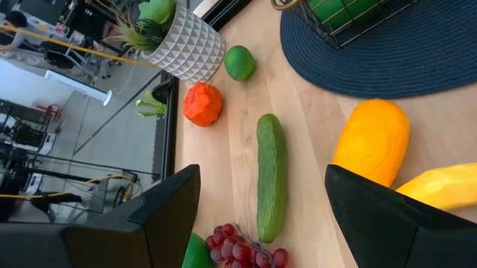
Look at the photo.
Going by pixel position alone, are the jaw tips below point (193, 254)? No
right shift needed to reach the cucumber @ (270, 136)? Yes
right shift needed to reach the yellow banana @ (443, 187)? Yes
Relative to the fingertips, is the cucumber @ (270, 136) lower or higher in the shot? Higher
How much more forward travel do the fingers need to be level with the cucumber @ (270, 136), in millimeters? 195 millimeters
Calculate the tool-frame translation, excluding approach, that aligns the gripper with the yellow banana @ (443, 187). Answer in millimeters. 143 millimeters right; 43 millimeters down
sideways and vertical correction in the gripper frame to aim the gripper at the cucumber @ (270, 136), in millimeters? 28 millimeters right; 51 millimeters down
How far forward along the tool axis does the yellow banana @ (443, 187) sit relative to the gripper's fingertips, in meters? 0.061 meters
